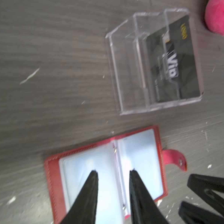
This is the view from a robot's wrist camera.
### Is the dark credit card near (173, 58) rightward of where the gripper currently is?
yes

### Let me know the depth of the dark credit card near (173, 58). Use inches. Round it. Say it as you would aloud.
six inches

